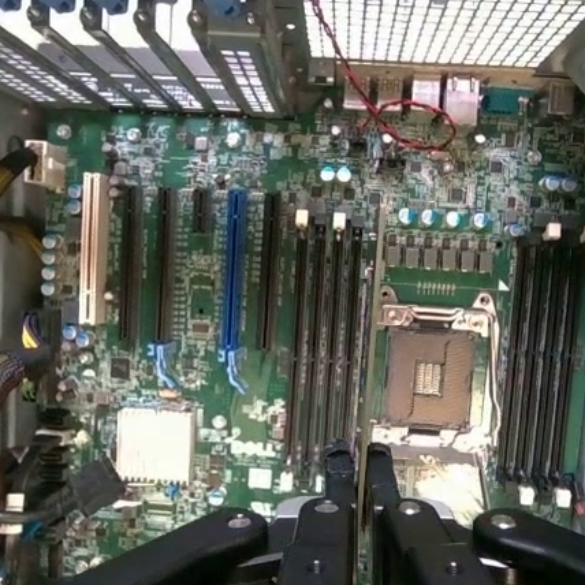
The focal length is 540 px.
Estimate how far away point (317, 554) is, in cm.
9.1
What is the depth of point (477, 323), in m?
0.306
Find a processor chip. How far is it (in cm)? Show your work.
Location: (428, 364)
Opposite edges: (425, 428), (432, 333)
Apparent size = sqrt((432 - 425)**2 + (428 - 333)**2) = 95 px
Real size ~ 5.6 cm
Distance = focal length * real size / apparent size = 540 * 5.6 / 95 = 31.8 cm
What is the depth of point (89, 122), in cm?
31.1
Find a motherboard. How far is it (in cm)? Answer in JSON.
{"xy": [267, 291], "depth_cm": 30.5}
